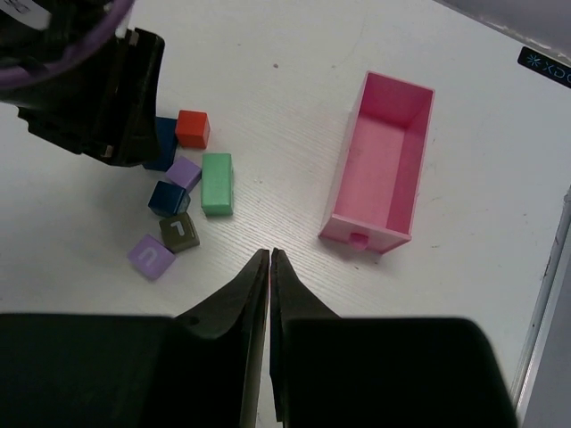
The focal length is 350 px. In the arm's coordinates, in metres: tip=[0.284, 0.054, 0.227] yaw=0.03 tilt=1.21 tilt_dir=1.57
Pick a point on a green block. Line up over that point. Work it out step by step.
Green block: pixel (217, 193)
Going straight down, the gripper lands at: (263, 302)
Gap right in the picture ≈ -0.049 m
Gap up in the picture ≈ 0.103 m
Picture right, in the arm's axes = (cos(yaw), sin(yaw)) = (cos(0.03), sin(0.03)) = (1.000, 0.030)
Picture up, in the arm's axes = (-sin(yaw), cos(yaw)) = (-0.030, 1.000)
Move = gap right · picture right + gap up · picture up = -0.049 · (1.000, 0.030) + 0.103 · (-0.030, 1.000) = (-0.052, 0.102) m
New position = tip + move = (0.284, 0.054) + (-0.052, 0.102) = (0.232, 0.156) m
Distance to move = √((-0.052)² + 0.102²) = 0.114 m
Lined up to begin with (within 0.02 m)? 0.114 ≥ 0.02, so no
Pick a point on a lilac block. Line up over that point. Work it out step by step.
Lilac block: pixel (152, 259)
Going straight down, the gripper lands at: (263, 302)
Gap right in the picture ≈ -0.106 m
Gap up in the picture ≈ 0.035 m
Picture right, in the arm's axes = (cos(yaw), sin(yaw)) = (cos(0.03), sin(0.03)) = (1.000, 0.030)
Picture up, in the arm's axes = (-sin(yaw), cos(yaw)) = (-0.030, 1.000)
Move = gap right · picture right + gap up · picture up = -0.106 · (1.000, 0.030) + 0.035 · (-0.030, 1.000) = (-0.107, 0.032) m
New position = tip + move = (0.284, 0.054) + (-0.107, 0.032) = (0.177, 0.086) m
Distance to move = √((-0.107)² + 0.032²) = 0.112 m
Lined up to begin with (within 0.02 m)? 0.112 ≥ 0.02, so no
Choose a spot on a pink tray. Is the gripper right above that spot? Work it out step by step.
Pink tray: pixel (369, 211)
Going straight down, the gripper lands at: (263, 302)
Gap right in the picture ≈ 0.115 m
Gap up in the picture ≈ 0.100 m
Picture right, in the arm's axes = (cos(yaw), sin(yaw)) = (cos(0.03), sin(0.03)) = (1.000, 0.030)
Picture up, in the arm's axes = (-sin(yaw), cos(yaw)) = (-0.030, 1.000)
Move = gap right · picture right + gap up · picture up = 0.115 · (1.000, 0.030) + 0.100 · (-0.030, 1.000) = (0.112, 0.103) m
New position = tip + move = (0.284, 0.054) + (0.112, 0.103) = (0.396, 0.157) m
Distance to move = √(0.112² + 0.103²) = 0.152 m
Lined up (within 0.02 m)? 0.152 ≥ 0.02, so no
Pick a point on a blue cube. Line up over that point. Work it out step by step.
Blue cube: pixel (169, 201)
Going straight down, the gripper lands at: (263, 302)
Gap right in the picture ≈ -0.095 m
Gap up in the picture ≈ 0.093 m
Picture right, in the arm's axes = (cos(yaw), sin(yaw)) = (cos(0.03), sin(0.03)) = (1.000, 0.030)
Picture up, in the arm's axes = (-sin(yaw), cos(yaw)) = (-0.030, 1.000)
Move = gap right · picture right + gap up · picture up = -0.095 · (1.000, 0.030) + 0.093 · (-0.030, 1.000) = (-0.098, 0.090) m
New position = tip + move = (0.284, 0.054) + (-0.098, 0.090) = (0.186, 0.144) m
Distance to move = √((-0.098)² + 0.090²) = 0.133 m
Lined up to begin with (within 0.02 m)? 0.133 ≥ 0.02, so no
